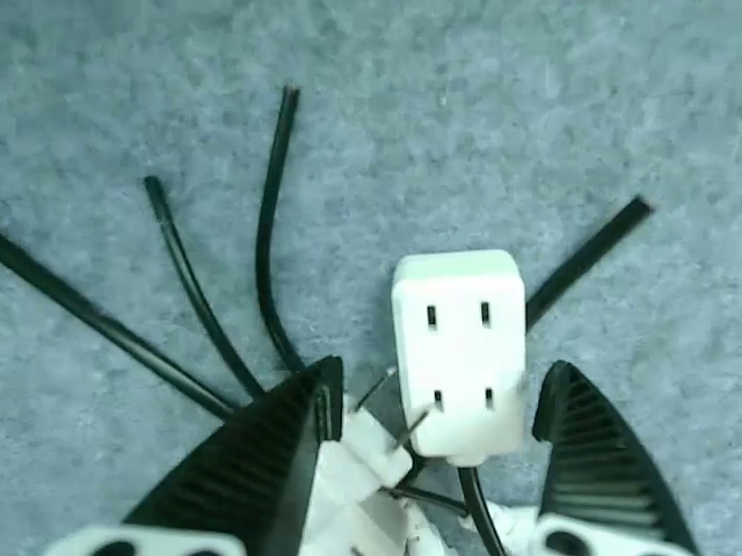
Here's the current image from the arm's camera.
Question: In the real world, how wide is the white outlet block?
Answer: roughly 32 millimeters

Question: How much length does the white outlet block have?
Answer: It's about 58 millimeters long.

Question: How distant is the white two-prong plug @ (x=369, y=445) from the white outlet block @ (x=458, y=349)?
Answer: Close to 40 millimeters.

